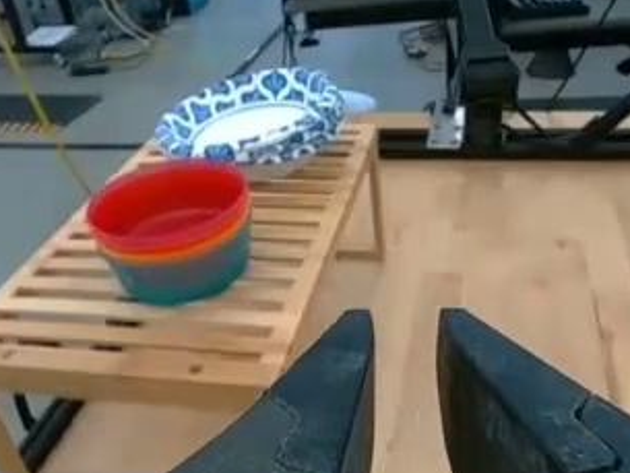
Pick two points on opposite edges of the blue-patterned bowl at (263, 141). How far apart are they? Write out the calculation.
True span ≈ 17.6 cm
Edge pixels: (163, 150), (343, 105)
Apparent span = √((343 − 163)² + (150 − 105)²) = 186 px
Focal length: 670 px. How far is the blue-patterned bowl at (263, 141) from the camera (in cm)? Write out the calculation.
Distance from the camera = focal length × true span / apparent span = 670 × 17.6 / 186 = 63.4 cm
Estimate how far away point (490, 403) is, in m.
0.082
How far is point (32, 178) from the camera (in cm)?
297.8
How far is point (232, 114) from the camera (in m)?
0.716
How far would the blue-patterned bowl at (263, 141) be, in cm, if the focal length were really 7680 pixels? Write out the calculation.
Distance from the camera = focal length × true span / apparent span = 7680 × 17.6 / 186 = 726.7 cm
